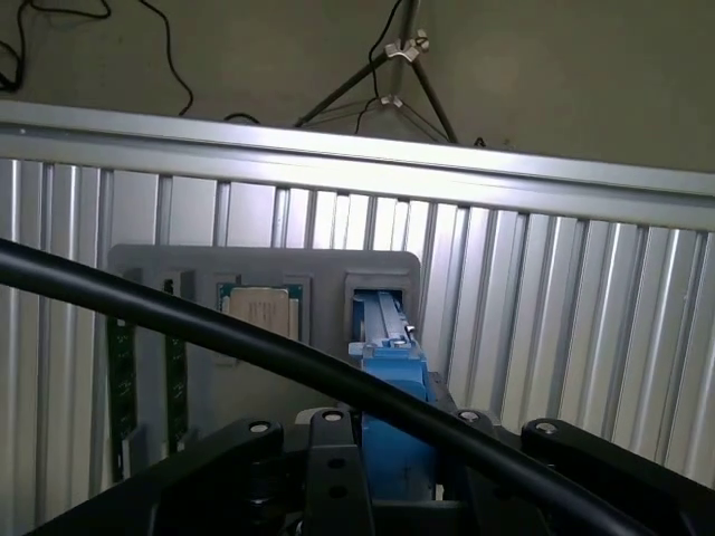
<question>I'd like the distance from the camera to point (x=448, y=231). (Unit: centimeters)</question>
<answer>Approx. 28.8 cm</answer>
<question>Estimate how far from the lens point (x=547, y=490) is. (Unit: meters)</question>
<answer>Approx. 0.080 m</answer>
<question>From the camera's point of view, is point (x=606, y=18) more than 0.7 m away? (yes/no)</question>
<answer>Yes</answer>
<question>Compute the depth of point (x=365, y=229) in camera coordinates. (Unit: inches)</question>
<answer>Approx. 11.3 in</answer>
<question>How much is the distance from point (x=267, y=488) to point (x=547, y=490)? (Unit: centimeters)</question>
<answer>Approx. 6.0 cm</answer>
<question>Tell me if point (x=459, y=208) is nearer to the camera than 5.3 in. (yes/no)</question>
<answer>No</answer>
